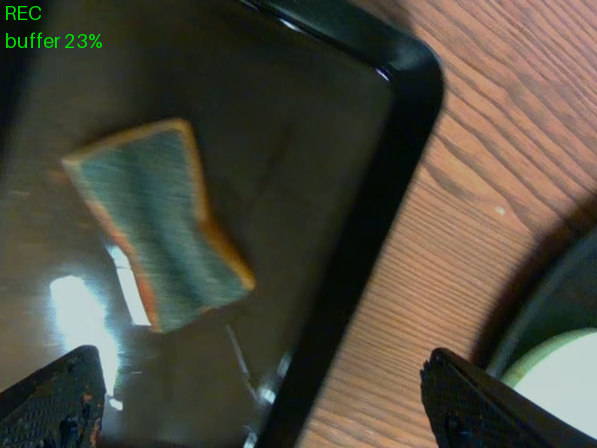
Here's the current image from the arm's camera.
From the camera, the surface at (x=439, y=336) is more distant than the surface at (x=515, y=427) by 212 millimeters.
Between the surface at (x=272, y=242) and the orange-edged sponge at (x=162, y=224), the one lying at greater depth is the surface at (x=272, y=242).
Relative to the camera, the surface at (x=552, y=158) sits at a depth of 277 millimeters.
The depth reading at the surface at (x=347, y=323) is 209 millimeters.
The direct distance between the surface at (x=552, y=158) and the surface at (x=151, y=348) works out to 278 millimeters.
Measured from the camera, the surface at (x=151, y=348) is 217 millimeters away.
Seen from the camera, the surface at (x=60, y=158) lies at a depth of 183 millimeters.
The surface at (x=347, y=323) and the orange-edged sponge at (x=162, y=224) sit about 104 millimeters from each other.
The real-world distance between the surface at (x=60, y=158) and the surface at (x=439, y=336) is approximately 253 millimeters.
